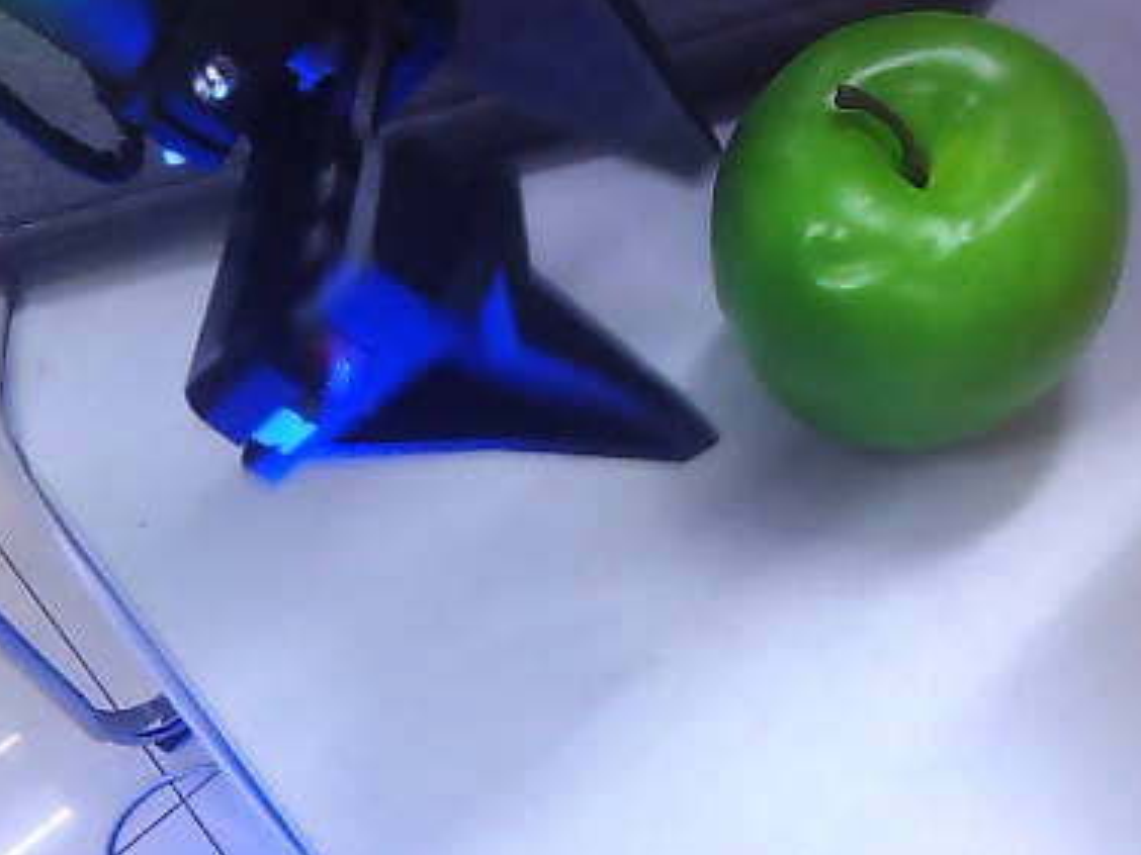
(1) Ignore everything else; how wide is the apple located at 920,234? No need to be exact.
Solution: 76 mm
